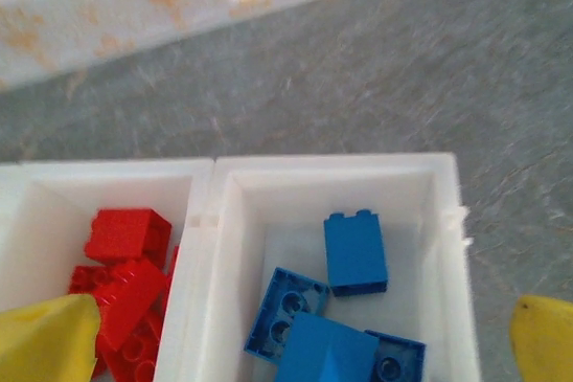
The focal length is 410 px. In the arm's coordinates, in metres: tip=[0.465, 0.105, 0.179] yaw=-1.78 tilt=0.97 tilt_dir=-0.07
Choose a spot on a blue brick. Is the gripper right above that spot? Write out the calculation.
Blue brick: at (396, 379)
Going straight down, the gripper lands at: (352, 352)
Gap right in the picture ≈ 0.020 m
Gap up in the picture ≈ -0.011 m
Picture right, in the arm's axes = (cos(yaw), sin(yaw)) = (cos(-1.78), sin(-1.78)) = (-0.208, -0.978)
Picture up, in the arm's axes = (-sin(yaw), cos(yaw)) = (0.978, -0.208)
Move = gap right * picture right + gap up * picture up = 0.020 * (-0.208, -0.978) + (-0.011) * (0.978, -0.208) = (-0.015, -0.017) m
New position = tip + move = (0.465, 0.105) + (-0.015, -0.017) = (0.450, 0.088) m
Length of the move = sqrt((-0.015)^2 + (-0.017)^2) = 0.023 m
Lined up (within 0.02 m)? 0.023 >= 0.02, so no
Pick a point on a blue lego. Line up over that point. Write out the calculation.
Blue lego: at (292, 293)
Going straight down, the gripper lands at: (352, 352)
Gap right in the picture ≈ -0.033 m
Gap up in the picture ≈ 0.032 m
Picture right, in the arm's axes = (cos(yaw), sin(yaw)) = (cos(-1.78), sin(-1.78)) = (-0.208, -0.978)
Picture up, in the arm's axes = (-sin(yaw), cos(yaw)) = (0.978, -0.208)
Move = gap right * picture right + gap up * picture up = -0.033 * (-0.208, -0.978) + 0.032 * (0.978, -0.208) = (0.038, 0.026) m
New position = tip + move = (0.465, 0.105) + (0.038, 0.026) = (0.503, 0.131) m
Length of the move = sqrt(0.038^2 + 0.026^2) = 0.046 m
Lined up already (within 0.02 m)? 0.046 >= 0.02, so no
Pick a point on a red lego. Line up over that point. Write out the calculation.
Red lego: at (124, 233)
Going straight down, the gripper lands at: (352, 352)
Gap right in the picture ≈ -0.138 m
Gap up in the picture ≈ 0.069 m
Picture right, in the arm's axes = (cos(yaw), sin(yaw)) = (cos(-1.78), sin(-1.78)) = (-0.208, -0.978)
Picture up, in the arm's axes = (-sin(yaw), cos(yaw)) = (0.978, -0.208)
Move = gap right * picture right + gap up * picture up = -0.138 * (-0.208, -0.978) + 0.069 * (0.978, -0.208) = (0.096, 0.121) m
New position = tip + move = (0.465, 0.105) + (0.096, 0.121) = (0.561, 0.226) m
Length of the move = sqrt(0.096^2 + 0.121^2) = 0.154 m
Lined up already (within 0.02 m)? 0.154 >= 0.02, so no
